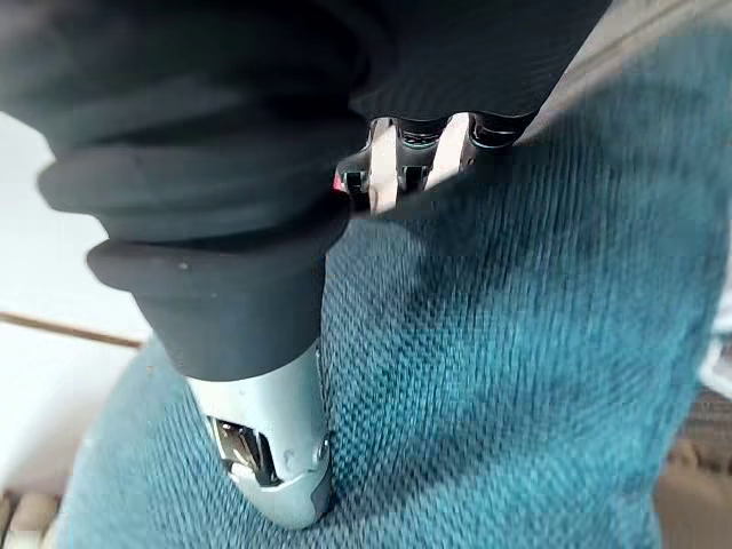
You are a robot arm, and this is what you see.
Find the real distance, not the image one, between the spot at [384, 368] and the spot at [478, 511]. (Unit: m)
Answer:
About 0.038m.
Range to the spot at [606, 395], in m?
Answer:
About 0.086m.
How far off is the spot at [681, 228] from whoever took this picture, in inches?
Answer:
About 3.8in.
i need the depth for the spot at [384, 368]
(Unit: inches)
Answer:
About 3.5in.
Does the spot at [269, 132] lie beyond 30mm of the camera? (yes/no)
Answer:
Yes.
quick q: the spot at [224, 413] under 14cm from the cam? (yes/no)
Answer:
Yes.
